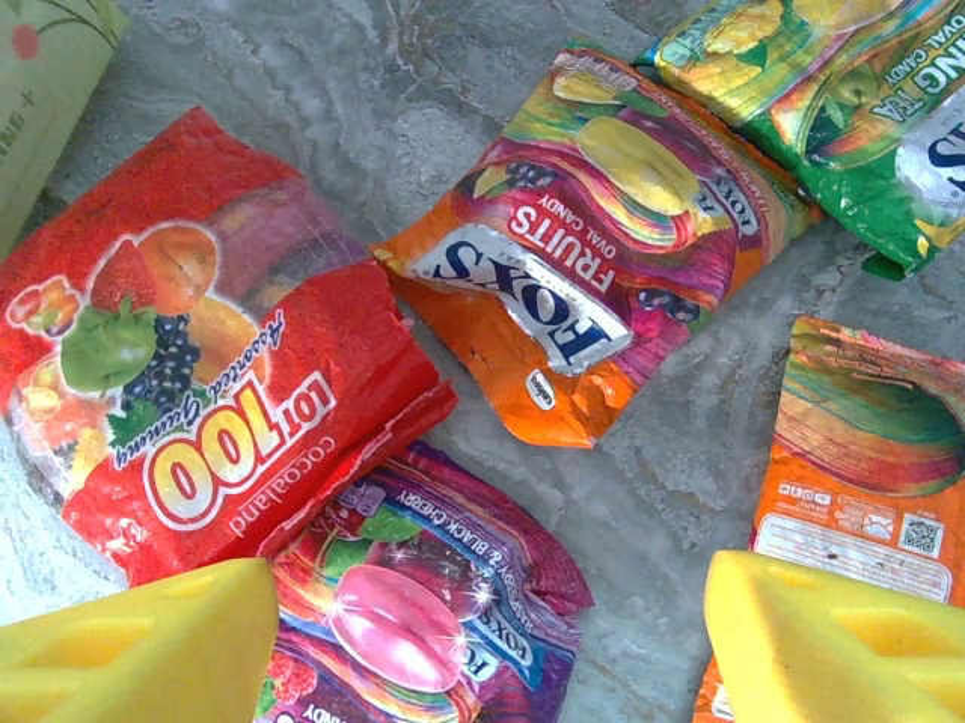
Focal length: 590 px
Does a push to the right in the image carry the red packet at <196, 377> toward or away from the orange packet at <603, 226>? Toward
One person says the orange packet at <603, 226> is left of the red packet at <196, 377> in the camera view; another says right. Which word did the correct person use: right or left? Right
